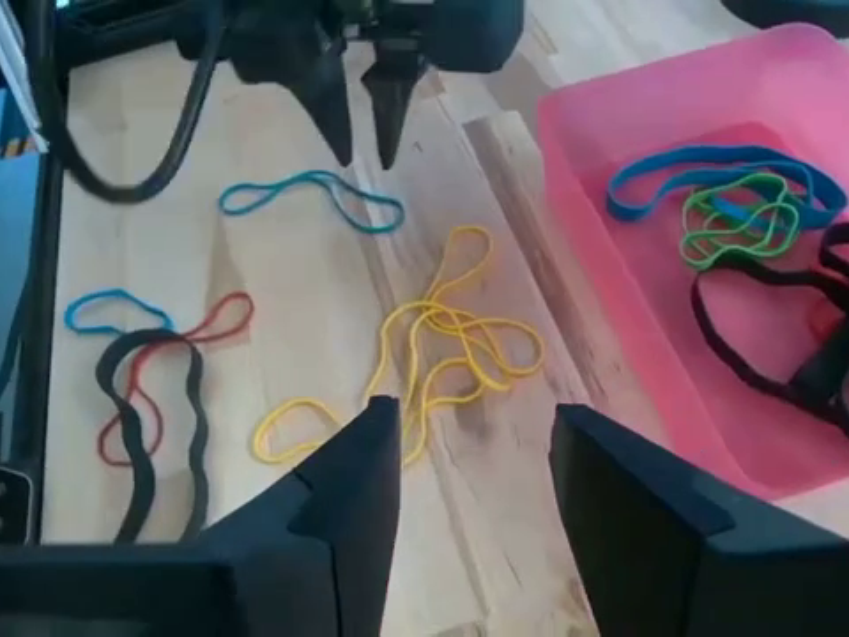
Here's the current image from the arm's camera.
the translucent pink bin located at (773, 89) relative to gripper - Right: 9 in, up: 3 in, forward: 13 in
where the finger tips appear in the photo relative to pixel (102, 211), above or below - Below
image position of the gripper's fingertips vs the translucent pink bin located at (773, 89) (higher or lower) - Lower
